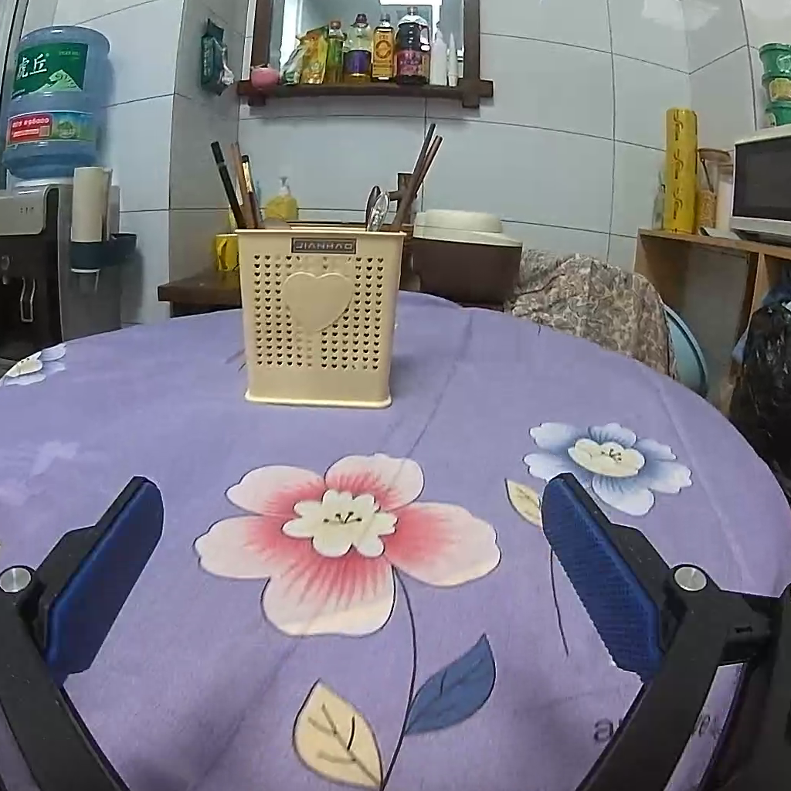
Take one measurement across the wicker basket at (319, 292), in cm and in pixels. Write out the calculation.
Physical size ~ 13.0 cm
Edges: (242, 313), (394, 319)
Size in the image = sqrt((394 - 242)**2 + (319 - 313)**2) = 152 px
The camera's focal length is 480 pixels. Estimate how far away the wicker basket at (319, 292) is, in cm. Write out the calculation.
Distance = focal length * physical size / size in the image = 480 * 13.0 / 152 = 41.1 cm
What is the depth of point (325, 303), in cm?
39.8
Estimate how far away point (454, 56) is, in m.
1.20
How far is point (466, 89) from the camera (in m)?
1.20
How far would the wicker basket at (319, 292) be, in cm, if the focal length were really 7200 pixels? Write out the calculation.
Distance = focal length * physical size / size in the image = 7200 * 13.0 / 152 = 615.8 cm
